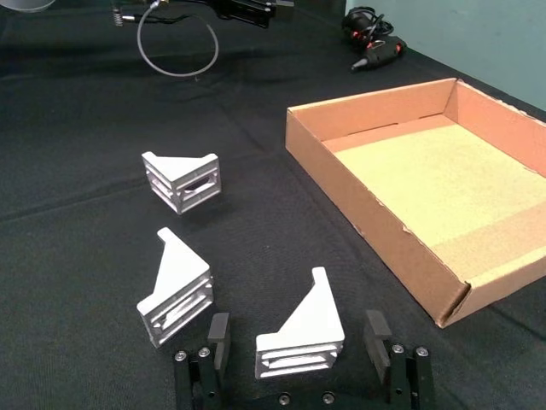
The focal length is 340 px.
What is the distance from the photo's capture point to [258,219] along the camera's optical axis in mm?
246

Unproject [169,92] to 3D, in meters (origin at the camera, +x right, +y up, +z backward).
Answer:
(-0.120, 0.132, -0.391)

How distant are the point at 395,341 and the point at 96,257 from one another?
0.188 meters

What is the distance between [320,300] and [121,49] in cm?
48.7

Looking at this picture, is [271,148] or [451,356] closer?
[451,356]

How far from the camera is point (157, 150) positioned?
306 mm

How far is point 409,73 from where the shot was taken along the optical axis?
1.533 feet

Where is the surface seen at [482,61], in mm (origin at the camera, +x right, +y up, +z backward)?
(453, 313, -719)

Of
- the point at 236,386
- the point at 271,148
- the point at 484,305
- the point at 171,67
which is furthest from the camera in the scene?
the point at 171,67

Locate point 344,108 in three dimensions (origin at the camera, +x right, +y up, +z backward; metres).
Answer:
(0.067, 0.091, -0.315)

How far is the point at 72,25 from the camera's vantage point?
551 millimetres

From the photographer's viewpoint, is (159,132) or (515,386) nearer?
(515,386)

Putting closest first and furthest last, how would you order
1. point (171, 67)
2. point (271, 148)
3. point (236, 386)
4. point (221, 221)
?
point (236, 386), point (221, 221), point (271, 148), point (171, 67)

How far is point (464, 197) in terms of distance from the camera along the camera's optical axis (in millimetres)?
276

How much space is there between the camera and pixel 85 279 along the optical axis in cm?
20.3

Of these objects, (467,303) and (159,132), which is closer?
(467,303)

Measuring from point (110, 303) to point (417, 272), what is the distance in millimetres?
177

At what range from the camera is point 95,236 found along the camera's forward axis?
0.751 ft

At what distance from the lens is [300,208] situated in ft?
0.838

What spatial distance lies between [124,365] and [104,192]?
0.143 m

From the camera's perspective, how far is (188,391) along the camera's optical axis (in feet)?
0.391

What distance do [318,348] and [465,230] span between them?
164 mm

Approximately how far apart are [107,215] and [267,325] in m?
0.143
